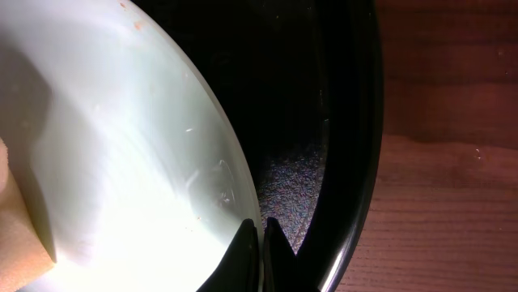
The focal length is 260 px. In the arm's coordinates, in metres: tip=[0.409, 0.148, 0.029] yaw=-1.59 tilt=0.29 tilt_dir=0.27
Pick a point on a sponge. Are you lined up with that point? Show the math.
Sponge: at (26, 262)
Spot straight below the gripper: (262, 205)
Offset right in the image ≈ -0.107 m
Offset up in the image ≈ -0.024 m
Image right, in the arm's axes = (cos(yaw), sin(yaw)) = (cos(-1.59), sin(-1.59)) = (-0.019, -1.000)
Image up, in the arm's axes = (-sin(yaw), cos(yaw)) = (1.000, -0.019)
Move = offset right × image right + offset up × image up = -0.107 × (-0.019, -1.000) + (-0.024) × (1.000, -0.019) = (-0.022, 0.107) m
Goal = tip + move = (0.409, 0.148) + (-0.022, 0.107) = (0.387, 0.255) m
Length of the move = √((-0.022)² + 0.107²) = 0.109 m
Lined up (within 0.02 m)? 0.109 ≥ 0.02, so no
